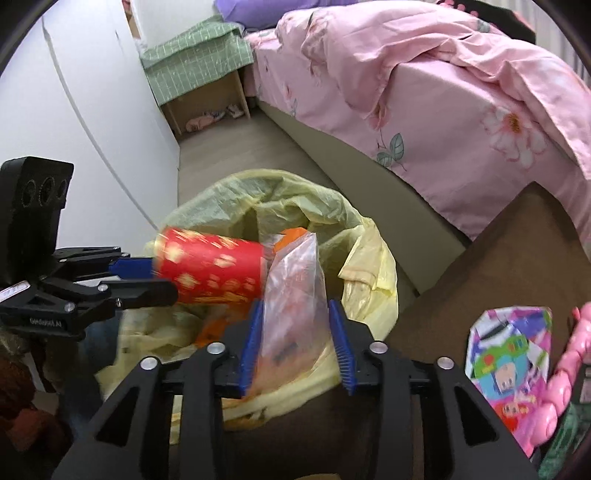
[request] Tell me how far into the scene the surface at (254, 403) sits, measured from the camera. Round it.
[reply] approx. 9 cm
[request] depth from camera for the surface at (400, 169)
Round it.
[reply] approx. 45 cm
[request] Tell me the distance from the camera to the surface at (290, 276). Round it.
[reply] approx. 13 cm
